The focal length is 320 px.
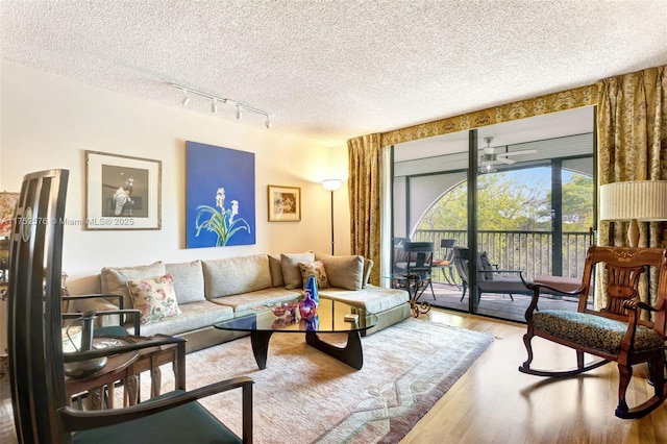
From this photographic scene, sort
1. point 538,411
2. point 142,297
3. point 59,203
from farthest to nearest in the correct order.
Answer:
point 142,297, point 538,411, point 59,203

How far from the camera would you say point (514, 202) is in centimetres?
387

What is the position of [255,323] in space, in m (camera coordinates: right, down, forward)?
(-0.61, 0.80, 2.54)

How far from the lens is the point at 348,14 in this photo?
2031mm

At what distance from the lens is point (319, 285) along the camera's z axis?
154 inches

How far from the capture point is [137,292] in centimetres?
270

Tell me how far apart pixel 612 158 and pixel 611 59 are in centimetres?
90

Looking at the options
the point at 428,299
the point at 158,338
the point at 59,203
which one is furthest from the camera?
the point at 428,299

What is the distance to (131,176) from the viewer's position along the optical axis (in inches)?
130

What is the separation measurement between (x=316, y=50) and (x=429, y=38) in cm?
83

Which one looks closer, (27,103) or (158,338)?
(158,338)

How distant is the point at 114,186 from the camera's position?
126 inches

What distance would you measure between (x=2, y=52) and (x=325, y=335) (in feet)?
11.6

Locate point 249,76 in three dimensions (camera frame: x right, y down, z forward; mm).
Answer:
(-754, -1307, 2893)

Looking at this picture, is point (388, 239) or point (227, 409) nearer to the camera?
point (227, 409)

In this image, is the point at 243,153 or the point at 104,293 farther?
the point at 243,153

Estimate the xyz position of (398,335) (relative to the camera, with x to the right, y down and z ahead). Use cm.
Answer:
(67, 116, 331)

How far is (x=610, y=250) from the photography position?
102 inches

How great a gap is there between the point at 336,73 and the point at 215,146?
74.2 inches

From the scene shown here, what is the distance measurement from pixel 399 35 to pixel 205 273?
2.95m

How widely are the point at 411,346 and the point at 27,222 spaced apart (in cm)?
289

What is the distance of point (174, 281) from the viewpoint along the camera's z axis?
3.20m

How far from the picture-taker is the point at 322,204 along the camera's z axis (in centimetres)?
533
